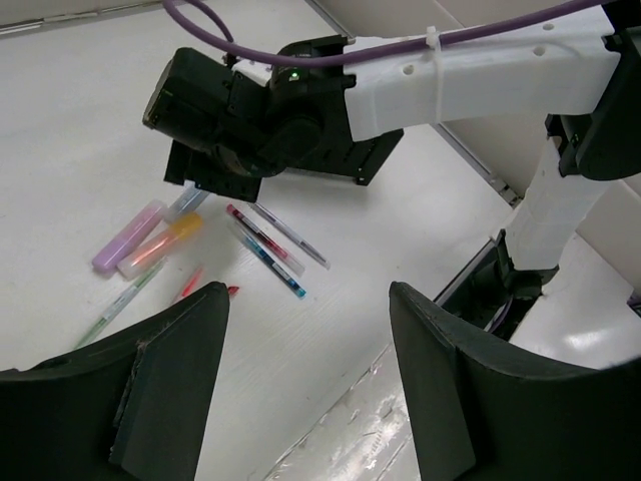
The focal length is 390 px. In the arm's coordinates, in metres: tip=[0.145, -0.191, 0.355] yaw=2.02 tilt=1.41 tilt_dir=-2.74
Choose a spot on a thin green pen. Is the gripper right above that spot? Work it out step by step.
Thin green pen: at (130, 293)
Spot straight below the gripper: (222, 405)
Gap right in the image ≈ -0.122 m
Gap up in the image ≈ 0.119 m
Image right, in the arm's axes = (cos(yaw), sin(yaw)) = (cos(2.02), sin(2.02)) = (-0.434, 0.901)
Image up, in the arm's axes = (-sin(yaw), cos(yaw)) = (-0.901, -0.434)
Move = gap right × image right + gap up × image up = -0.122 × (-0.434, 0.901) + 0.119 × (-0.901, -0.434) = (-0.054, -0.162) m
New position = tip + move = (0.145, -0.191) + (-0.054, -0.162) = (0.091, -0.353) m
Length of the move = √((-0.054)² + (-0.162)²) = 0.171 m
Lined up (within 0.02 m)? 0.171 ≥ 0.02, so no
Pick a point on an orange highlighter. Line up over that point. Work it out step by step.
Orange highlighter: at (154, 250)
Spot straight below the gripper: (222, 405)
Gap right in the image ≈ -0.105 m
Gap up in the image ≈ 0.175 m
Image right, in the arm's axes = (cos(yaw), sin(yaw)) = (cos(2.02), sin(2.02)) = (-0.434, 0.901)
Image up, in the arm's axes = (-sin(yaw), cos(yaw)) = (-0.901, -0.434)
Move = gap right × image right + gap up × image up = -0.105 × (-0.434, 0.901) + 0.175 × (-0.901, -0.434) = (-0.112, -0.171) m
New position = tip + move = (0.145, -0.191) + (-0.112, -0.171) = (0.033, -0.362) m
Length of the move = √((-0.112)² + (-0.171)²) = 0.204 m
Lined up before moving (within 0.02 m)? 0.204 ≥ 0.02, so no
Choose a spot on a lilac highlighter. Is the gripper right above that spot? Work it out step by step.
Lilac highlighter: at (130, 237)
Spot straight below the gripper: (222, 405)
Gap right in the image ≈ -0.136 m
Gap up in the image ≈ 0.187 m
Image right, in the arm's axes = (cos(yaw), sin(yaw)) = (cos(2.02), sin(2.02)) = (-0.434, 0.901)
Image up, in the arm's axes = (-sin(yaw), cos(yaw)) = (-0.901, -0.434)
Move = gap right × image right + gap up × image up = -0.136 × (-0.434, 0.901) + 0.187 × (-0.901, -0.434) = (-0.109, -0.204) m
New position = tip + move = (0.145, -0.191) + (-0.109, -0.204) = (0.036, -0.395) m
Length of the move = √((-0.109)² + (-0.204)²) = 0.231 m
Lined up (within 0.02 m)? 0.231 ≥ 0.02, so no
